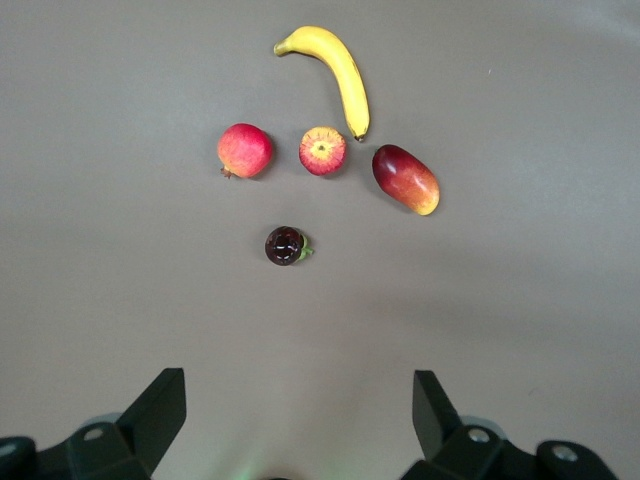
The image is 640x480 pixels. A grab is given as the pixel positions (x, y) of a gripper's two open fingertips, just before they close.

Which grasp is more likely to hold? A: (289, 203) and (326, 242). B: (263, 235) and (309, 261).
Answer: B

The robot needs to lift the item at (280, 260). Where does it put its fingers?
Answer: [[268, 226], [307, 262]]

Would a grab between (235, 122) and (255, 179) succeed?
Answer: Yes

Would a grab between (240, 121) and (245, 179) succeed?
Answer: Yes

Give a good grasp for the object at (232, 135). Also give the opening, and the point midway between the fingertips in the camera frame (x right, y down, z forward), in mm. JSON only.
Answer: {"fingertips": [[238, 179], [252, 121]], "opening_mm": 90, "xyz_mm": [-118, -142, 587]}

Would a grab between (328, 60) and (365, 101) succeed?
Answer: No

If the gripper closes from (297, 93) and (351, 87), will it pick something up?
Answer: No

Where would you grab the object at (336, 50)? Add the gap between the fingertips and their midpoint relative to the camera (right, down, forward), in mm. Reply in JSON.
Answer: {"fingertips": [[328, 84], [357, 55]], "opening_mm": 61, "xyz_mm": [30, -263, 584]}

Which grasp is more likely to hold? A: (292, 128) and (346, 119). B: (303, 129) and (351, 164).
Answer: B

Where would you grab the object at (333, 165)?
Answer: [[302, 173], [345, 130]]

